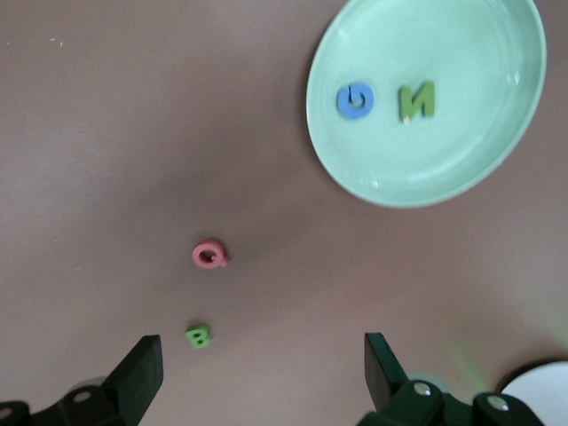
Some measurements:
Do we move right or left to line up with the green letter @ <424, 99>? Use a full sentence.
In this image, the green letter @ <424, 99> sits on the gripper's right.
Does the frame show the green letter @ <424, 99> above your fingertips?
Yes.
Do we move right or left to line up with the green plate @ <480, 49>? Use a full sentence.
In this image, the green plate @ <480, 49> sits on the gripper's right.
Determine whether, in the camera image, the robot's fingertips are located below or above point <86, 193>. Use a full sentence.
In the camera image, the robot's fingertips are below point <86, 193>.
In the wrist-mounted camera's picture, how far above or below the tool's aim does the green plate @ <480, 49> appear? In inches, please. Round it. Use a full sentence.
In the gripper frame, the vertical correction needed to align with the green plate @ <480, 49> is 7 inches up.
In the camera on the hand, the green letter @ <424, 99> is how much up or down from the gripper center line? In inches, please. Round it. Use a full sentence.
In the eye-in-hand camera, the up/down gap between the gripper's aim and the green letter @ <424, 99> is 6 inches up.
